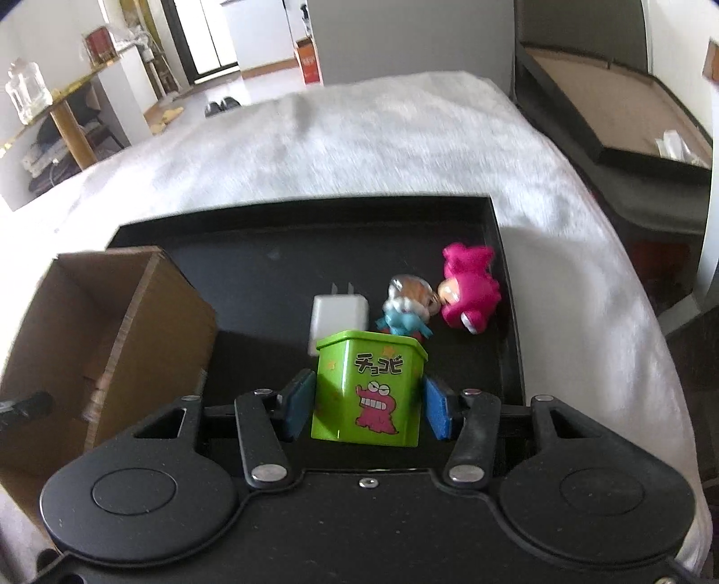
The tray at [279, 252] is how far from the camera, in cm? around 27.8 cm
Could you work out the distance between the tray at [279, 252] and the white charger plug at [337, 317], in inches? around 3.9 in
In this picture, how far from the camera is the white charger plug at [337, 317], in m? around 0.216 m
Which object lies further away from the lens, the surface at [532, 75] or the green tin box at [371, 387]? the surface at [532, 75]
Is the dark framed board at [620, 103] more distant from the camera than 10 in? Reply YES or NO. YES
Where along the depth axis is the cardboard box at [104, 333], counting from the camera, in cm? around 23.9 cm
